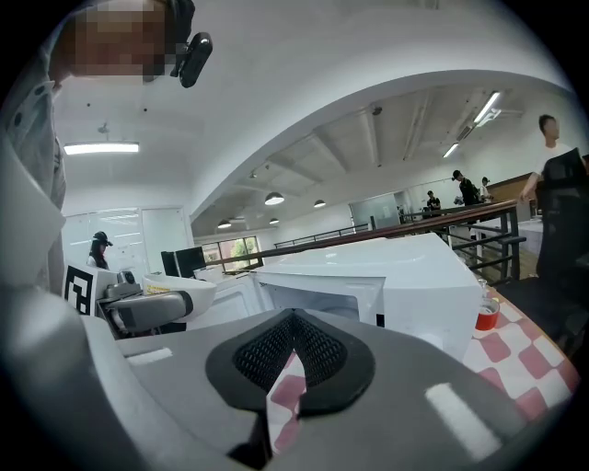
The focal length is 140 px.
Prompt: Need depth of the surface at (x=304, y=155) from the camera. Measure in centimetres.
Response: 418 cm.

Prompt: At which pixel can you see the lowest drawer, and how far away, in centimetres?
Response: I can't tell, because I don't see any lowest drawer.

